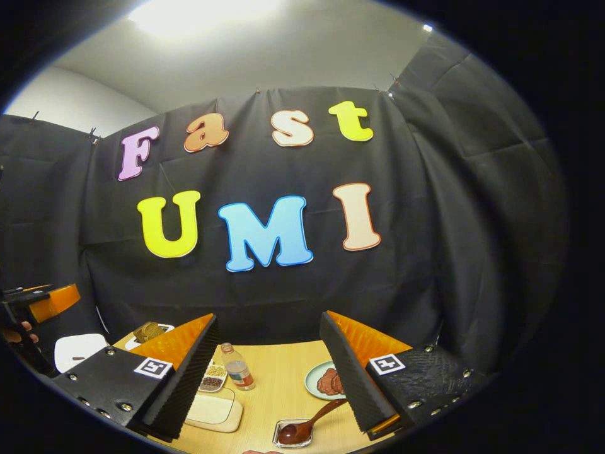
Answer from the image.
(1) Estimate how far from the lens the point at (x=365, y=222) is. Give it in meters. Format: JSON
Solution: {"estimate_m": 0.798}
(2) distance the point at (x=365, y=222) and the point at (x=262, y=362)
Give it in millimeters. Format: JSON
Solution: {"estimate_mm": 699}
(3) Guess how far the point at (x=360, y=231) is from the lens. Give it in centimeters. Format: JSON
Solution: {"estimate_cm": 79.2}
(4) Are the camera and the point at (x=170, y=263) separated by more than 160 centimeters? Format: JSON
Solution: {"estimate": false}
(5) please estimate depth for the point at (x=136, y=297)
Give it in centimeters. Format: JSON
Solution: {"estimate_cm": 65.5}
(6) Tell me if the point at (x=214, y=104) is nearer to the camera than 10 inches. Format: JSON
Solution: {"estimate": false}
